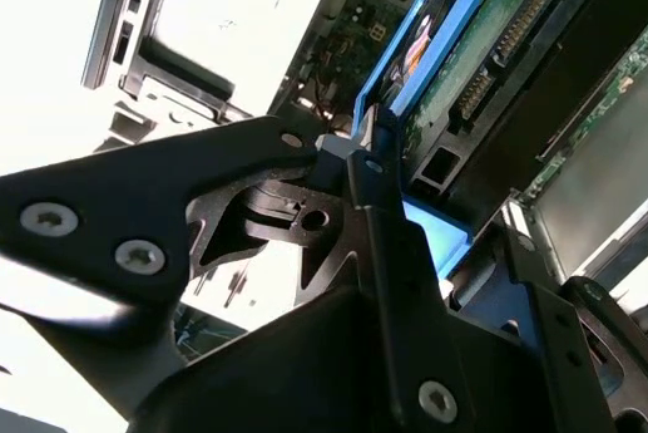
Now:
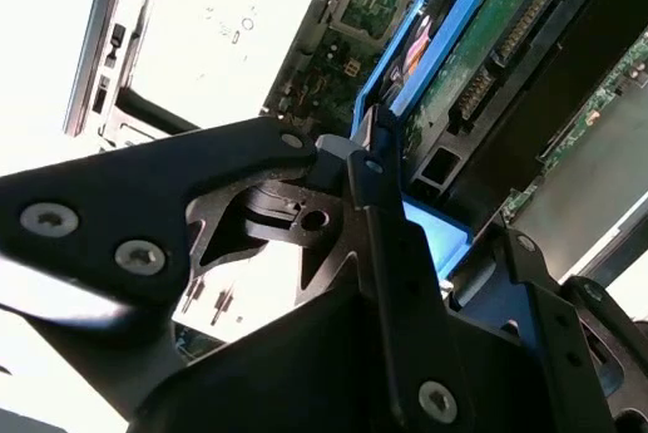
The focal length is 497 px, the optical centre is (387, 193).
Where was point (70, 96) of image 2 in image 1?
[91, 43]
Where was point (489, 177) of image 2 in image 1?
moved
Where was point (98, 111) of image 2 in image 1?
[119, 61]
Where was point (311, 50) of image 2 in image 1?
[334, 15]
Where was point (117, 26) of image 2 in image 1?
out of view
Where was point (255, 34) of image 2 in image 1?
out of view
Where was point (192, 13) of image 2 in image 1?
out of view
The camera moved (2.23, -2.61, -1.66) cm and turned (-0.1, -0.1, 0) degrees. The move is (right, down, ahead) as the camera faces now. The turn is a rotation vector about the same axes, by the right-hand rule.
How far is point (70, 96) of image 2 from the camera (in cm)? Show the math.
Same point in image 1: (91, 43)
Lens distortion: small
With the camera's turn undone = (91, 43) rotated by (0.1, 0.1, 0) degrees = (92, 42)
Disparity in y = 42 - 96 = -54 px
Pixels from centre = 42 - 193 = -151 px
Depth = (focal length * move down - pixels from centre * move ahead) / disparity = (497 * (-2.61) - (-151) * (-1.66)) / (-54) = (-1297.17 - 250.66) / (-54) = -1547.83 / (-54) = 28.7 cm
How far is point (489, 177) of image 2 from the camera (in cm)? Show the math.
Same point in image 1: it moved, so can't triangulate
Estimated depth ~ 13.0 cm
